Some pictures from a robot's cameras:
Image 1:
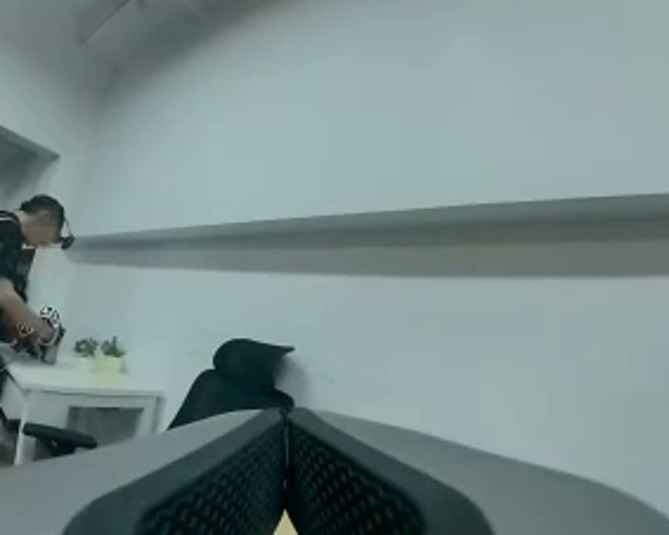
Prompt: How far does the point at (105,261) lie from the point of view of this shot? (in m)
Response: ~2.05m.

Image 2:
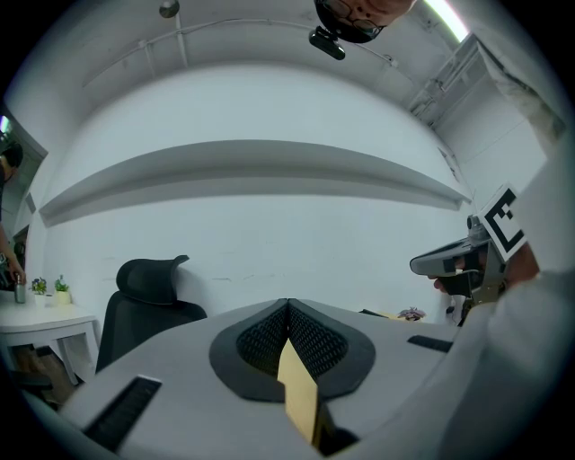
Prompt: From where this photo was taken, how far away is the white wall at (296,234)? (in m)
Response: ~0.56m.

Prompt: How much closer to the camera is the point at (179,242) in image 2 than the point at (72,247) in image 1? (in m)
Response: 1.92m.

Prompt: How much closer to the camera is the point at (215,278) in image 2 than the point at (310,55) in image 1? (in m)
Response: 0.92m.

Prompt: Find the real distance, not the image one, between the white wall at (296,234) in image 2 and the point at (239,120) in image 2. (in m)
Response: ~0.56m.

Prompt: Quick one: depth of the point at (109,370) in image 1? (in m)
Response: ~1.55m.

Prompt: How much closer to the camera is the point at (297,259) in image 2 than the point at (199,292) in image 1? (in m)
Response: 1.00m.

